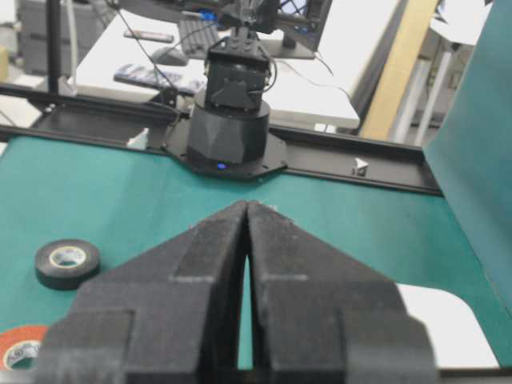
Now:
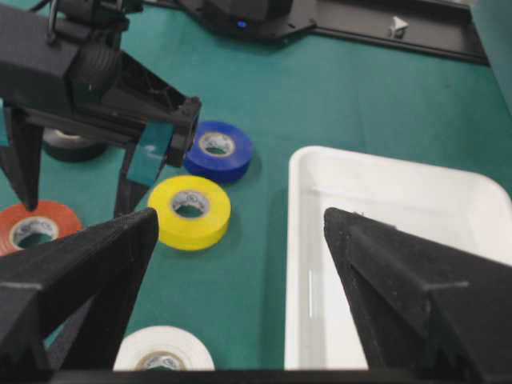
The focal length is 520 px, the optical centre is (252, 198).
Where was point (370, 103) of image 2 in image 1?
[339, 231]
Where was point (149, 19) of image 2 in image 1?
[138, 164]
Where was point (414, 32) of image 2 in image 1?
[375, 170]
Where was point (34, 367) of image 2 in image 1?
on the gripper
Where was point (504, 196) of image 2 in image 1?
[466, 307]
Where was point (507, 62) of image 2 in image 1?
[458, 193]
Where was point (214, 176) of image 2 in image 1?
hidden
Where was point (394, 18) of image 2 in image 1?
[356, 159]
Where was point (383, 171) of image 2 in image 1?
hidden
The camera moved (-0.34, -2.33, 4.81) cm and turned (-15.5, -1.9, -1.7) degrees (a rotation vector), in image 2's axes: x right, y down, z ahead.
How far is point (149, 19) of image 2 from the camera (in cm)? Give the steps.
Same point in image 1: (138, 164)
Lens distortion: small
Corrected for the turn = (138, 164) rotated by (15.5, 1.9, 1.7) degrees = (153, 14)
Disparity in y = 14 - 19 = -5 px, too small to triangulate
Depth by eye: about 67.9 cm
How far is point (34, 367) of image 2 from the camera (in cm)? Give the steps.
Same point in image 1: it moves with the camera, so can't triangulate
Depth by eye: about 8.5 cm
